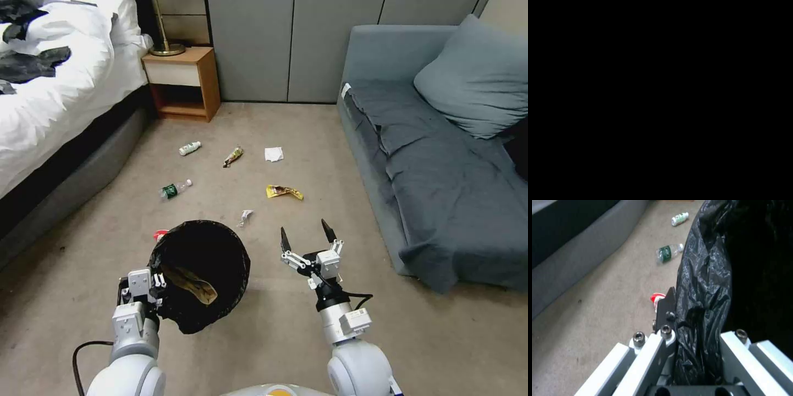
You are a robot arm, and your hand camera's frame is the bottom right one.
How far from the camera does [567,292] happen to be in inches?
26.77

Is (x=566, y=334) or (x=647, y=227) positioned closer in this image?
(x=566, y=334)

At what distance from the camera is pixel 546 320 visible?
57.5cm

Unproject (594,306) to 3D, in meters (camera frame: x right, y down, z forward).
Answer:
(-0.307, 0.025, 0.595)

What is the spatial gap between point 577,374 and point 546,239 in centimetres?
44.3

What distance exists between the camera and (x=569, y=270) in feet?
2.229

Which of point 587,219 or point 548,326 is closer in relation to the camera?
point 548,326

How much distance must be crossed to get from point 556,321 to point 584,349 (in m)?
0.210

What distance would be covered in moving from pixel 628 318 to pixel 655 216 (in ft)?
2.720

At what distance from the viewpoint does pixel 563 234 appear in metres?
0.609

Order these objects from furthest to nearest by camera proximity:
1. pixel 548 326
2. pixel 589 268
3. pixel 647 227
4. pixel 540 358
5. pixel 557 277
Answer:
pixel 647 227 → pixel 589 268 → pixel 557 277 → pixel 548 326 → pixel 540 358

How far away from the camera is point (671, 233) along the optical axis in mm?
914

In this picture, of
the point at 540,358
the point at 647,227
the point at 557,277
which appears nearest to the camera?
the point at 540,358

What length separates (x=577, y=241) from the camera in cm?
67.5

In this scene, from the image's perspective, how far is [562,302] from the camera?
63.6 centimetres

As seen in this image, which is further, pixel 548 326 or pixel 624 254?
pixel 624 254

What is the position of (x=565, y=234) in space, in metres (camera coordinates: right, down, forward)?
(-0.455, -0.227, 0.617)

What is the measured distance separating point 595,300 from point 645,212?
834 millimetres

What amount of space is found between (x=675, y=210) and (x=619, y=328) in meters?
0.951

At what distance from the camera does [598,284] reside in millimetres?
685

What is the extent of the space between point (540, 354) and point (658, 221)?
0.939 meters

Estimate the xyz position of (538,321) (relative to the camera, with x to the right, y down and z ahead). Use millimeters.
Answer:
(-548, 74, 580)

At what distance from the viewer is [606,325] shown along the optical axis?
0.523 m
